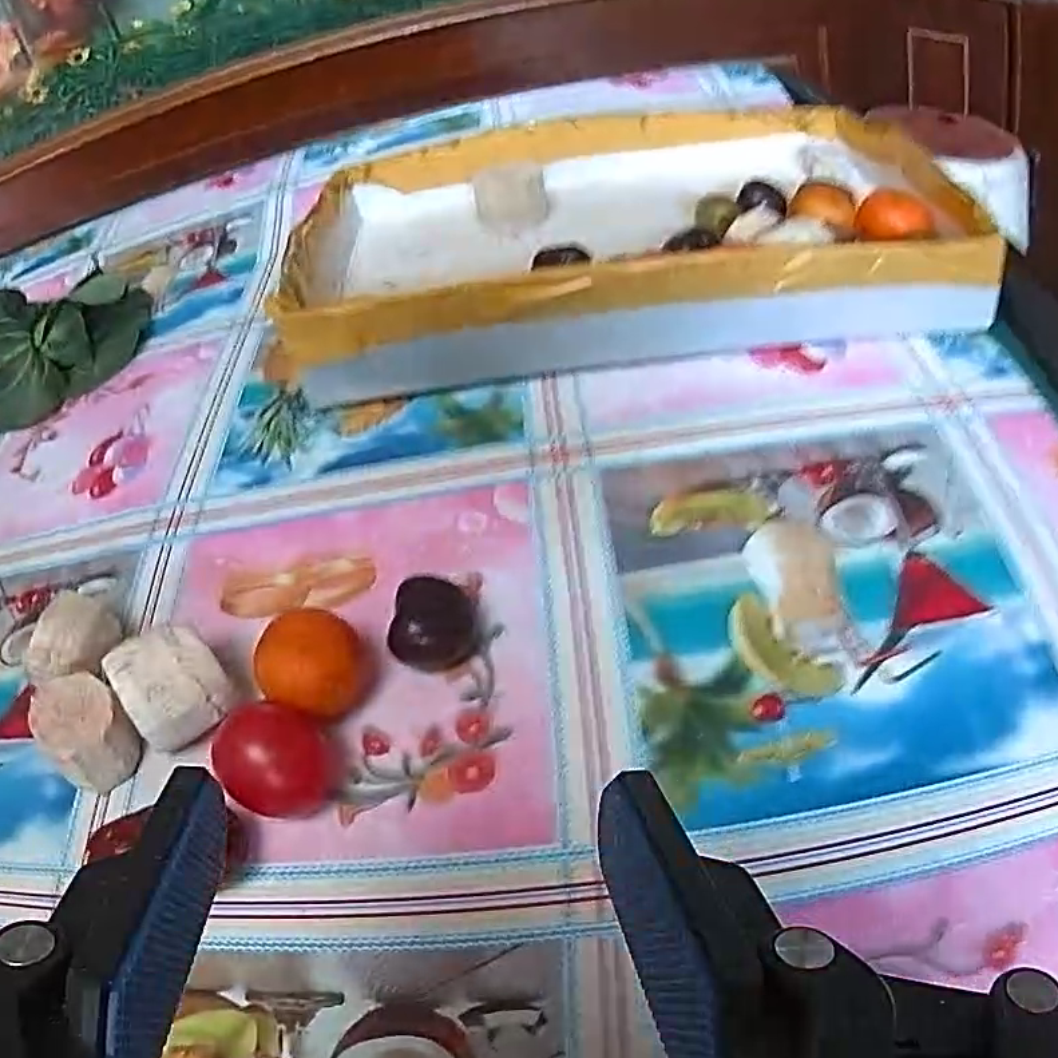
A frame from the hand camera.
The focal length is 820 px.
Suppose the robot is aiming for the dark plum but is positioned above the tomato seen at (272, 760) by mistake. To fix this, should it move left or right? Right
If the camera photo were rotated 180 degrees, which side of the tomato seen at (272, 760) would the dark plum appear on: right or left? Left
